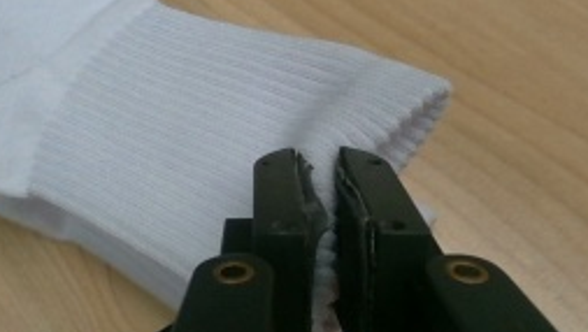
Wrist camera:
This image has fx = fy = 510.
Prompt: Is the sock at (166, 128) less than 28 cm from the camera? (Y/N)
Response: Y.

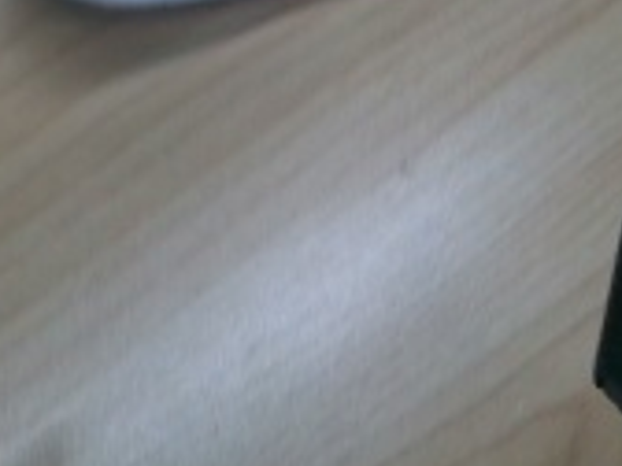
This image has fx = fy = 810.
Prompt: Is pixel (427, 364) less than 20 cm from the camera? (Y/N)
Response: Y.

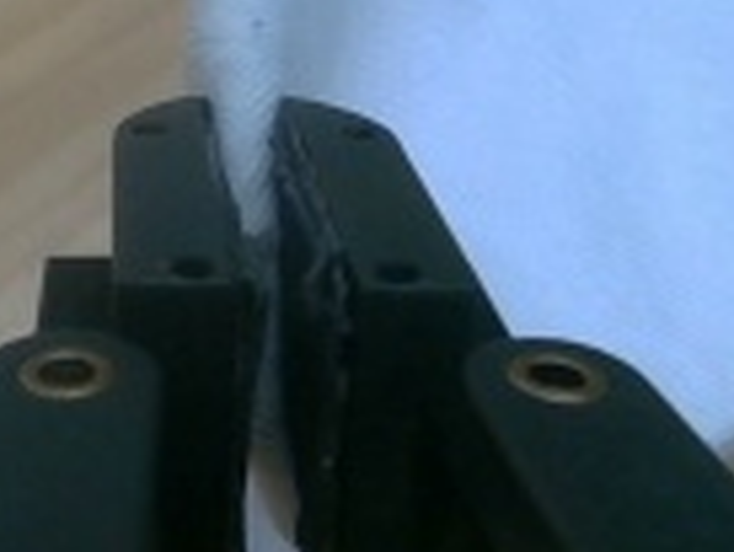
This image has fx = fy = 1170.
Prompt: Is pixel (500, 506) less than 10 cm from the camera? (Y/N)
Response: Y.

